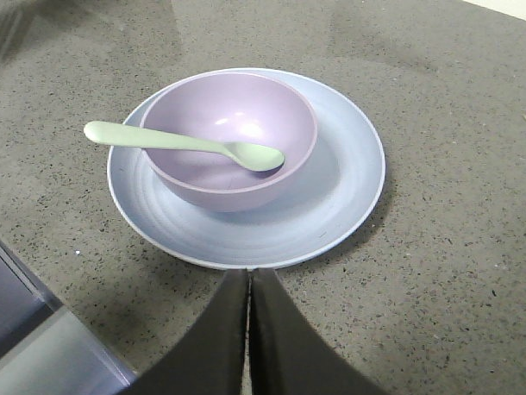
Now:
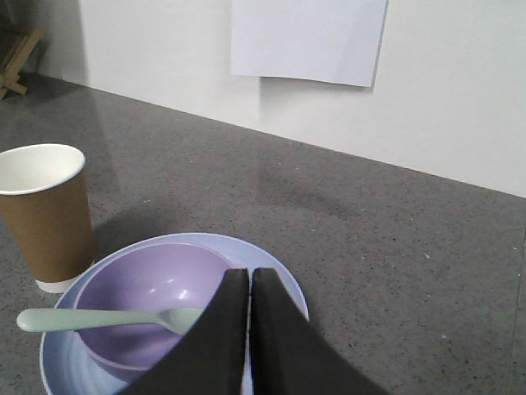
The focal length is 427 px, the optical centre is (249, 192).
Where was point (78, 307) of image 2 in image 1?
[144, 126]
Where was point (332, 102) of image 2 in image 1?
out of view
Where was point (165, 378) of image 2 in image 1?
on the gripper
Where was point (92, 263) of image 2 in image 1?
[155, 92]
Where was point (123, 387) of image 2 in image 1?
[188, 211]
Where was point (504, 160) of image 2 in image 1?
out of view
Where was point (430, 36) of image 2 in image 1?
out of view
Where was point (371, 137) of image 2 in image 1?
out of view
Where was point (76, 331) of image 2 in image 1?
[143, 149]
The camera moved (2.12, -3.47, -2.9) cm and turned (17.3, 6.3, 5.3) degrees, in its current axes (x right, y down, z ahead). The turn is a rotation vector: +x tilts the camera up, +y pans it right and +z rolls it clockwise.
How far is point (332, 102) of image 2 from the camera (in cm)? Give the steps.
Match in image 1: out of view, so can't triangulate
Estimated depth ≈ 66.7 cm
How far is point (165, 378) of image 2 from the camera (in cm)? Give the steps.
Match in image 1: it moves with the camera, so can't triangulate
Estimated depth ≈ 6.7 cm
